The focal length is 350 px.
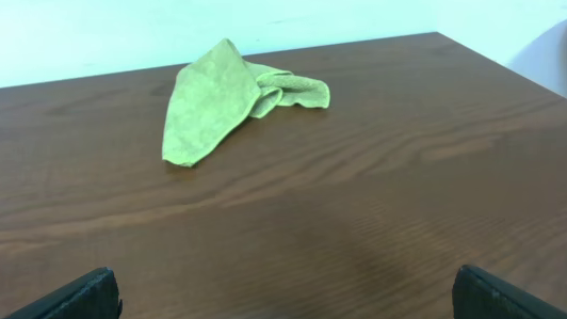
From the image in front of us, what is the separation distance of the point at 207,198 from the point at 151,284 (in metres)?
0.097

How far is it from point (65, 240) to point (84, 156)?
124 mm

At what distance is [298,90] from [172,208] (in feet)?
0.778

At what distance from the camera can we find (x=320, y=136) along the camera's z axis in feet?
1.364

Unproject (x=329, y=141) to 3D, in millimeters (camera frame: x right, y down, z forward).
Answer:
(54, -21, 408)

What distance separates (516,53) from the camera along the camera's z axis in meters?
0.792

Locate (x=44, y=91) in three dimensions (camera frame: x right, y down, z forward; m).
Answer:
(-0.357, -0.102, 0.511)

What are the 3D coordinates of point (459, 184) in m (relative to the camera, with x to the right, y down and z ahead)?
(0.179, 0.025, 0.351)

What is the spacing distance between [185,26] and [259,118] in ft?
0.776

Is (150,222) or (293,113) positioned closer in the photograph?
(150,222)

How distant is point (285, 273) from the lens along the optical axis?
270 mm

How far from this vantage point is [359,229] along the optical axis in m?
0.305

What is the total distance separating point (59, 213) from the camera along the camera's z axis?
320mm

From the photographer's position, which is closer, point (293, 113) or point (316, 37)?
point (293, 113)

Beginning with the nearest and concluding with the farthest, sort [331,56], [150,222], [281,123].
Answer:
[150,222] < [281,123] < [331,56]

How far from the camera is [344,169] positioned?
0.369 metres

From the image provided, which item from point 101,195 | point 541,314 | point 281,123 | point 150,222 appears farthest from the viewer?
point 281,123

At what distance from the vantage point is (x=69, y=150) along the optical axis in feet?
1.305

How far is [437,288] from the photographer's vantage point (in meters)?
0.260

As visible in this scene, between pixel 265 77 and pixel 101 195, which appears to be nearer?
pixel 101 195

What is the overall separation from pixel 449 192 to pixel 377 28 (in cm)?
42.3

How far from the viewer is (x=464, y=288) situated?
8.8cm

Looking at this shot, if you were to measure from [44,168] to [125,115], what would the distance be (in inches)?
4.67
